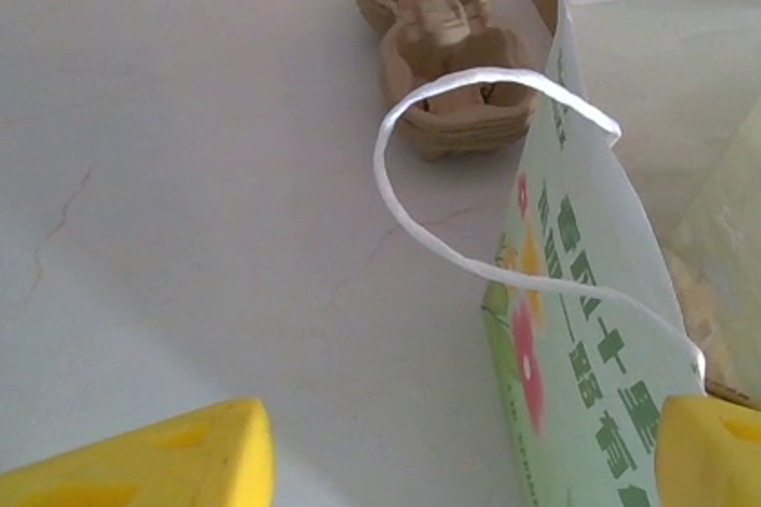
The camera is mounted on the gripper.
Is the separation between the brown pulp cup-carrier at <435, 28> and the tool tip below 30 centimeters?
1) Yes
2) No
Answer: 2
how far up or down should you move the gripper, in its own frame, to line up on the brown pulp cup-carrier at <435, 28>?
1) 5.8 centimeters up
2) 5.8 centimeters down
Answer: 2
